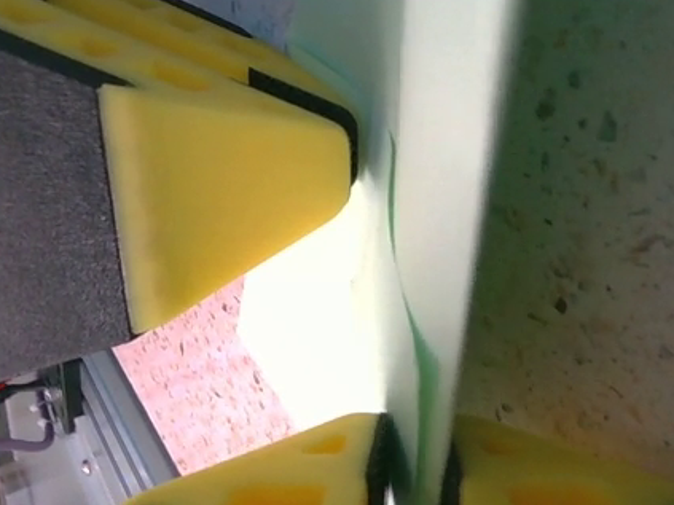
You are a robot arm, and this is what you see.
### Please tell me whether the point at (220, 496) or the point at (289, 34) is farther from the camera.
The point at (289, 34)

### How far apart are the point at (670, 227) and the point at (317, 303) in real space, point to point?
85 millimeters

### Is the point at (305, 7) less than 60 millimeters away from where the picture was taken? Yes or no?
No

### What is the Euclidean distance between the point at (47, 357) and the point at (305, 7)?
78 millimeters

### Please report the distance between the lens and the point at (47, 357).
94 millimeters

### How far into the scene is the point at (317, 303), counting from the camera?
142 millimeters

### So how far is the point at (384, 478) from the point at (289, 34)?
89 millimeters

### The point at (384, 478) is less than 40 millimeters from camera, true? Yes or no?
No

